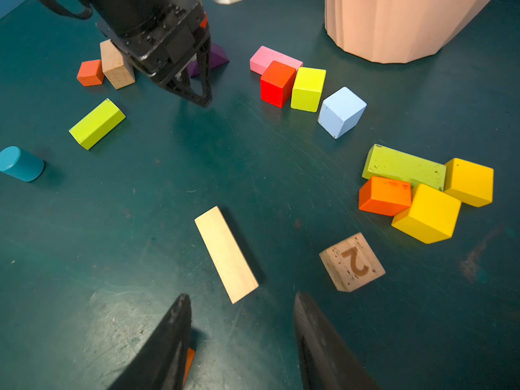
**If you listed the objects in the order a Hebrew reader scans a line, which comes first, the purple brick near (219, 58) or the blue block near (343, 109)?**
The blue block

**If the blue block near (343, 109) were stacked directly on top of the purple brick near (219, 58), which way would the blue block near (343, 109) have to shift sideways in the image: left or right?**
Left

